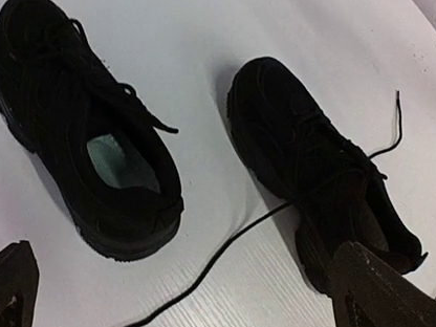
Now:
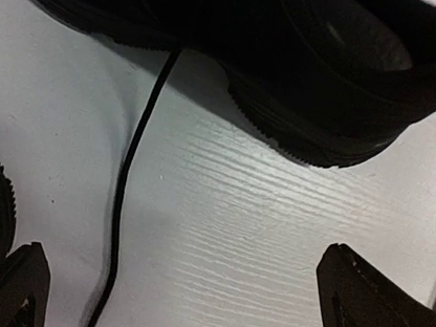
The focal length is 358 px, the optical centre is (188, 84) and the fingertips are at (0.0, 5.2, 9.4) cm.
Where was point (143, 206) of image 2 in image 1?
[228, 263]
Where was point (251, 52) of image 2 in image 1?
[326, 216]
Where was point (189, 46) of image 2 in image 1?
[295, 204]
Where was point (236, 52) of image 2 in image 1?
[321, 214]
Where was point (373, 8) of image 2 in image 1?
[382, 223]
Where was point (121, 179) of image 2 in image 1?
[225, 245]
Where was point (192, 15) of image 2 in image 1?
[314, 190]
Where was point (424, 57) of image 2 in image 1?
[395, 249]
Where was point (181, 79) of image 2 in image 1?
[279, 216]
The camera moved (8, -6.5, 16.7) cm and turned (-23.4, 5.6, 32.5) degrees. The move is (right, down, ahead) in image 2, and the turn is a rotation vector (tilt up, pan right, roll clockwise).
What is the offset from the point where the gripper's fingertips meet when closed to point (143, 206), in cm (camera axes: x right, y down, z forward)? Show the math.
Match in image 1: (228, 263)
Lens distortion: too large to triangulate
Depth by eye ≈ 18.8 cm
Right of the camera ≈ -2.5 cm
Down from the camera ≈ 6.7 cm
Offset = (right, down, depth) - fingertips = (-2.5, 6.7, 18.8) - (0.0, 5.2, 9.4) = (-2.5, 1.5, 9.4) cm
Between the fingers? no
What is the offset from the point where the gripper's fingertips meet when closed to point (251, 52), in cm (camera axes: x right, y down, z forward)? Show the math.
Match in image 1: (326, 216)
Lens distortion: too large to triangulate
Depth by eye ≈ 14.2 cm
Right of the camera = (x - centre x) * depth / focal length = (251 - 188) * 14.2 / 358 = 2.5 cm
Down from the camera = (y - centre y) * depth / focal length = (52 - 84) * 14.2 / 358 = -1.3 cm
Offset = (right, down, depth) - fingertips = (2.5, -1.3, 14.2) - (0.0, 5.2, 9.4) = (2.5, -6.5, 4.8) cm
Between the fingers? no
